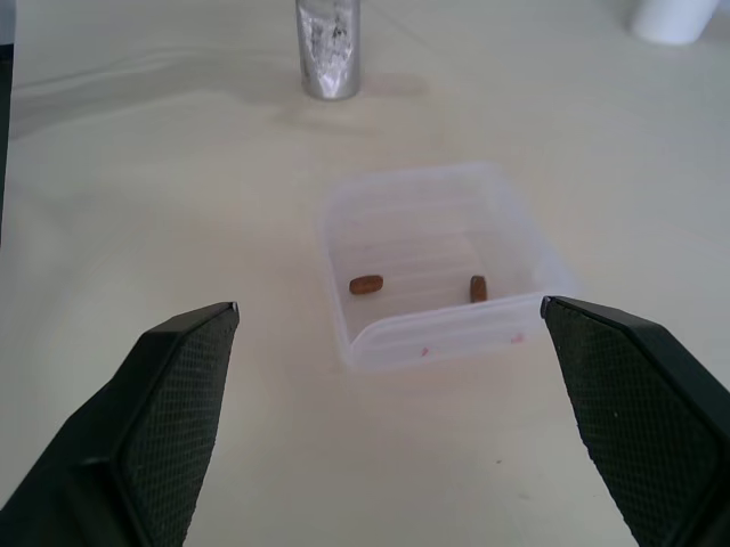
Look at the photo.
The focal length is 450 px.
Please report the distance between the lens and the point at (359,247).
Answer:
The range from the camera to the point at (359,247) is 27.4 centimeters.
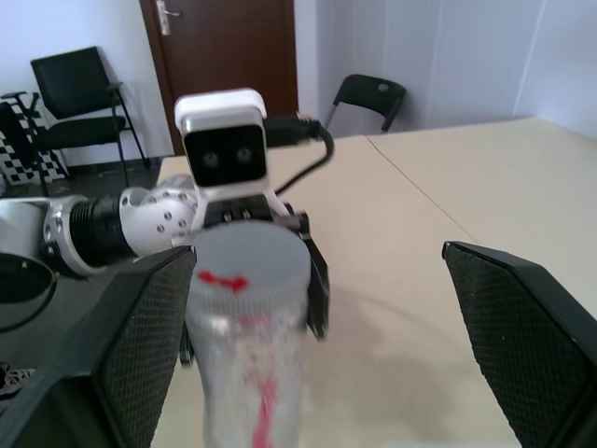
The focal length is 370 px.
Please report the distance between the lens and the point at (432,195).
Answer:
The range from the camera to the point at (432,195) is 52.2 centimeters.
